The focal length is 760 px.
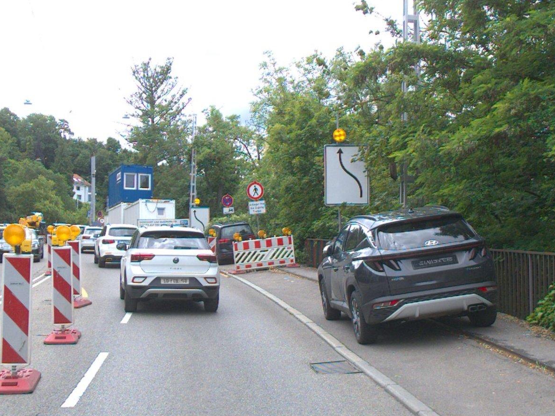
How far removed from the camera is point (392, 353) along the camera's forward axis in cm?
945

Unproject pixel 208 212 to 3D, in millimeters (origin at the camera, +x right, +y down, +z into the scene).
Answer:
(-4408, 299, 48825)

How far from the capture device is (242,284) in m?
22.1

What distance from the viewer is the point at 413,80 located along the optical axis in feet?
53.1

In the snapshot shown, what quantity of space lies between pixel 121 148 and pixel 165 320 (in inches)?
2319

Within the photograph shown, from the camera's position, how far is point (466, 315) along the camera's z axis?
1039 cm

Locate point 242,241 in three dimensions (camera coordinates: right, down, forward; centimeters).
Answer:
(-119, 110, 2627)

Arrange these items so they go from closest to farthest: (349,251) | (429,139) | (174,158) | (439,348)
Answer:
(439,348)
(349,251)
(429,139)
(174,158)

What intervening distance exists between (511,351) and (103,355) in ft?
15.7

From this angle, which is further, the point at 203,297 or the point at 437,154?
the point at 203,297

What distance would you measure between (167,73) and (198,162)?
18.2 m

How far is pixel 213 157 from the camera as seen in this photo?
5172 cm

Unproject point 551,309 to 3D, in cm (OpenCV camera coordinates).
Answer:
(372, 132, 1052)

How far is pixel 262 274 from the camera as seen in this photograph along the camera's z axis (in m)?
24.6

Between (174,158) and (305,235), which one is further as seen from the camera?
(174,158)

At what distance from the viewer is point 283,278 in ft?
73.9

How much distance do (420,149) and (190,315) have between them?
4.89 m

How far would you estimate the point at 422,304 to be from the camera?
31.4 ft

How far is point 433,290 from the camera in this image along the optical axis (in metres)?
9.62

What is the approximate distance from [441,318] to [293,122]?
739 inches

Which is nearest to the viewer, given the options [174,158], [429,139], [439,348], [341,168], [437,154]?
[439,348]

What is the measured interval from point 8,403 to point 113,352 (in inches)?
110

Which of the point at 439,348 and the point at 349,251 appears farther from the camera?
the point at 349,251
